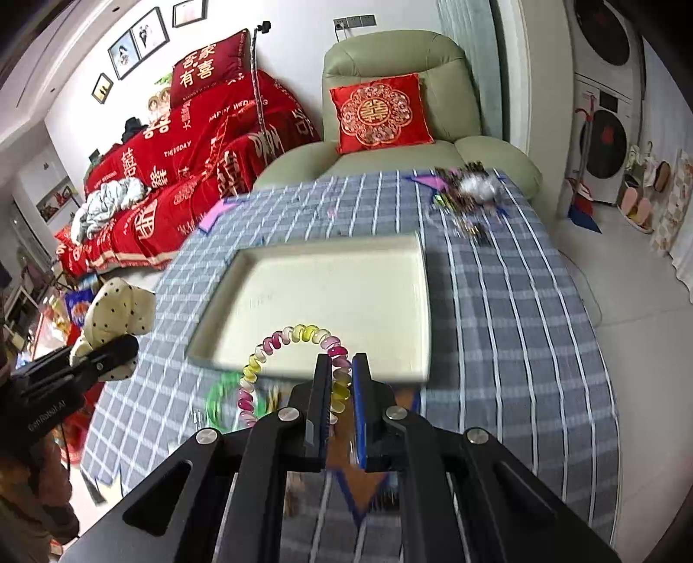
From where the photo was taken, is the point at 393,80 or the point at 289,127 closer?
the point at 393,80

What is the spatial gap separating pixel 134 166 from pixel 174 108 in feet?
2.026

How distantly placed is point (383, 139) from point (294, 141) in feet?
2.271

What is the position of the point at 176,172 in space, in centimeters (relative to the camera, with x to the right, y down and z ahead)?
(-118.6, -89.9, 152.3)

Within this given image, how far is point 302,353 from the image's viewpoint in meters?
0.300

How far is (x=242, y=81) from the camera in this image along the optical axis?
1.166m

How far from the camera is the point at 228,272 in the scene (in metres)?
0.392

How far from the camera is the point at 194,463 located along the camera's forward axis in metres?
0.047

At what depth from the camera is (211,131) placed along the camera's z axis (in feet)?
4.397

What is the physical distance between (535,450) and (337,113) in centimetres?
129.8

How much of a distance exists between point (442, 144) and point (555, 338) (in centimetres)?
95.1

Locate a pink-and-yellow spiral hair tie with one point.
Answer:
(286, 342)

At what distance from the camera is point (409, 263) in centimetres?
35.8

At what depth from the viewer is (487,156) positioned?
703 millimetres

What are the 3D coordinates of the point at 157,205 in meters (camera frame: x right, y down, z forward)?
(-1.051, -0.522, 1.217)

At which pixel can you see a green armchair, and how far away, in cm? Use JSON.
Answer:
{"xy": [449, 101], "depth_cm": 88.4}

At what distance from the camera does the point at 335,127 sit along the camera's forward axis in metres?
1.090

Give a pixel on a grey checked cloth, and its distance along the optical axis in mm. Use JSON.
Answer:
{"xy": [511, 303], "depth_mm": 280}

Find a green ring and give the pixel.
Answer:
(217,399)

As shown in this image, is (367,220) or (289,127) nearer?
(367,220)

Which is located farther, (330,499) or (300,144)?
(300,144)
